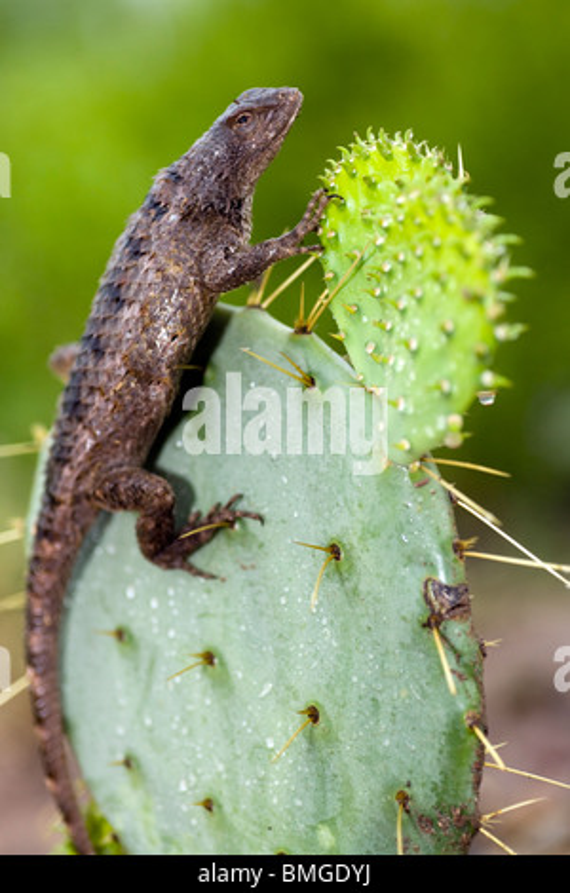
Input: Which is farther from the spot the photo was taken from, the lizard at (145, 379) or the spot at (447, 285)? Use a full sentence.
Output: As for the lizard at (145, 379) and the spot at (447, 285), the farther away is the lizard at (145, 379).
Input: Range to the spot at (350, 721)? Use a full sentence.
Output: The distance from the camera to the spot at (350, 721) is 26.7 centimetres.
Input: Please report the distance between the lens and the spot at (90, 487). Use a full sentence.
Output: From where the picture was taken, the spot at (90, 487) is about 30.5 centimetres away.
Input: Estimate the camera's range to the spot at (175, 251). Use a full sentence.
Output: The camera sees the spot at (175, 251) at a depth of 28.6 centimetres.
